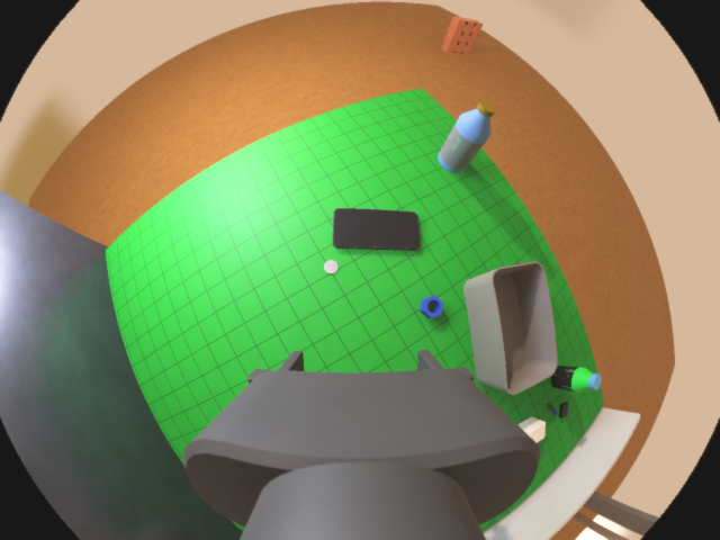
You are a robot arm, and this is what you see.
> From the tips of the fingers, how far is it to the phone? Roughly is fine. Say it as you would aloud.
Two hundred sixty-eight millimetres.
> From the tips of the fingers, how far is it to the bin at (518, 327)? Roughly is fine. Say it as you would aloud.
Three hundred seventy-three millimetres.
> From the tips of the fingers, how far is it to the nut? Roughly is fine. Say it as you would aloud.
Two hundred forty-four millimetres.
